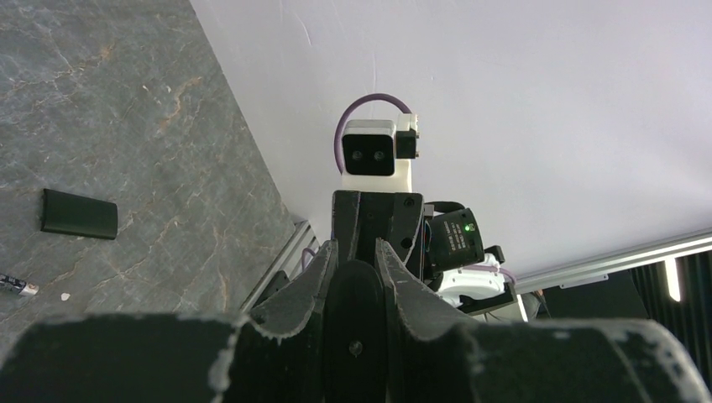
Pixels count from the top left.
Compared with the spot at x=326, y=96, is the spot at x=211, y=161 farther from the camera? no
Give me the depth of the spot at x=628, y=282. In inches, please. The picture puts the spot at x=628, y=282 at a depth of 34.9 in.
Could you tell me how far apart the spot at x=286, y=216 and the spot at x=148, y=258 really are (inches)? The spot at x=148, y=258 lies at a distance from the spot at x=286, y=216 of about 14.5 in.
